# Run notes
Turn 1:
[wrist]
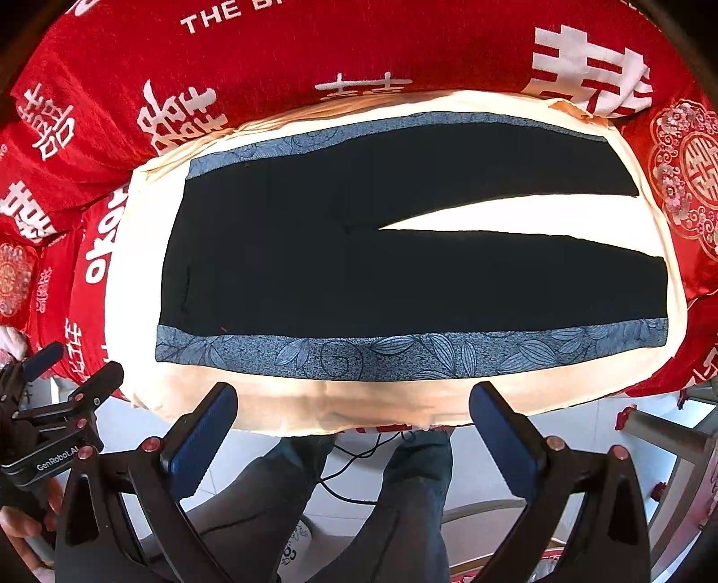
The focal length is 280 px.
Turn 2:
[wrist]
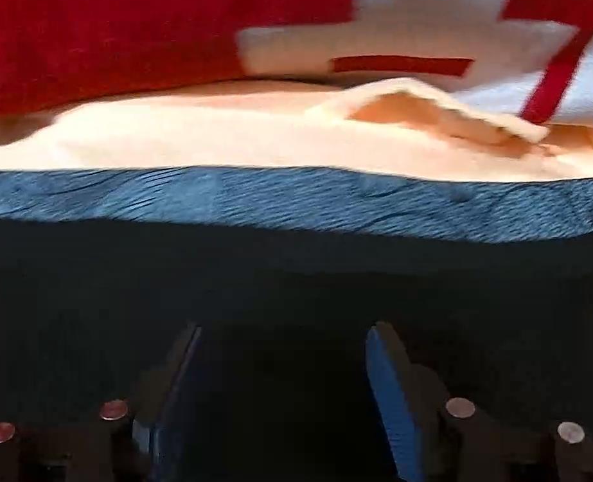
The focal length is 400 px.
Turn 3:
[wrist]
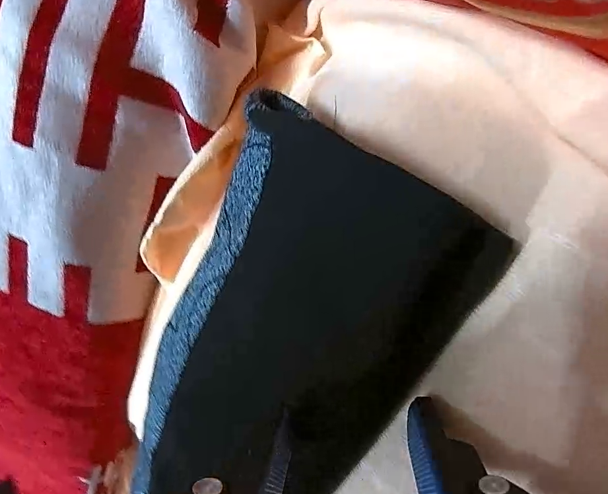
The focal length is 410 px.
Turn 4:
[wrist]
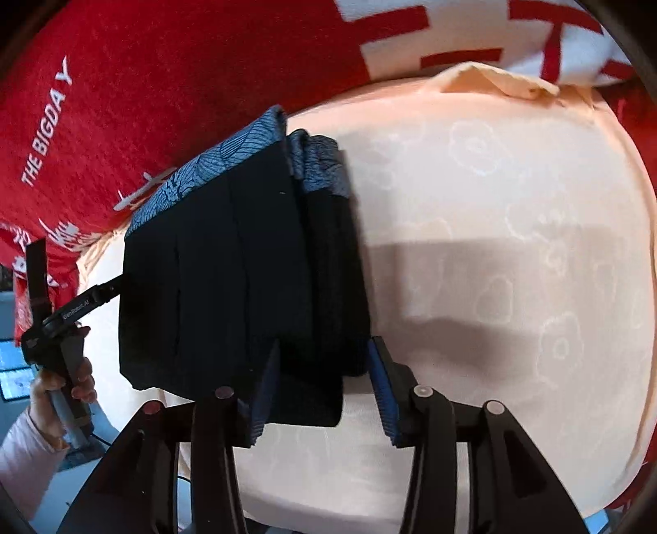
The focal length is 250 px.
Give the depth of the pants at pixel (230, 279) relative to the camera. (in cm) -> 15.6 centimeters.
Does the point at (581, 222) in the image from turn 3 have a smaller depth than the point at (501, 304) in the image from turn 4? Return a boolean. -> True
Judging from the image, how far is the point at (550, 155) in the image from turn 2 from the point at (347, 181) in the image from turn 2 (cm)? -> 13.4 centimeters.
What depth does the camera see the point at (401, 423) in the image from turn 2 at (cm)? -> 8.0 centimeters.
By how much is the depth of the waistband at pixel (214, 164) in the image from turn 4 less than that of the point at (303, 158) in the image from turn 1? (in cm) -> 20.3 centimeters.
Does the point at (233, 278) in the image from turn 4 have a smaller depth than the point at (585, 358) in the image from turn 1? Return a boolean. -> True
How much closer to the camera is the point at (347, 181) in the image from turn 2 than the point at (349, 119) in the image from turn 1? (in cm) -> 17.1 centimeters.
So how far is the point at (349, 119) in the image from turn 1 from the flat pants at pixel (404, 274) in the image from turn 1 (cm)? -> 27.2 centimeters.
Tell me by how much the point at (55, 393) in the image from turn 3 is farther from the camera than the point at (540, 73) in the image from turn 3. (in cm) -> 19.8 centimeters.
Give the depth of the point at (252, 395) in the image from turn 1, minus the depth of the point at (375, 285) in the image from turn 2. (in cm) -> 15.5 centimeters.
